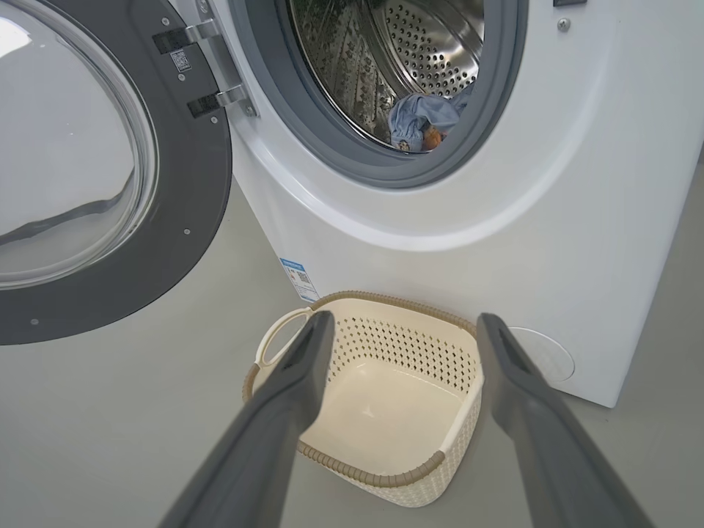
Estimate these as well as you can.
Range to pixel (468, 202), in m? ~0.353 m.
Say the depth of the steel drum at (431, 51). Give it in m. ~0.579 m.
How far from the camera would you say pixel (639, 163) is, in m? ~0.220 m.
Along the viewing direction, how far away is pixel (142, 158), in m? ~0.420 m.
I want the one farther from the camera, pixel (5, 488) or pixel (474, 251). Pixel (5, 488).
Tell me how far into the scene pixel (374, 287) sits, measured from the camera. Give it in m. ~0.532 m.
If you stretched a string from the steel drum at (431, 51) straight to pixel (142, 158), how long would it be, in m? ~0.462 m.
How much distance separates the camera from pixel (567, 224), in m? ~0.282 m.
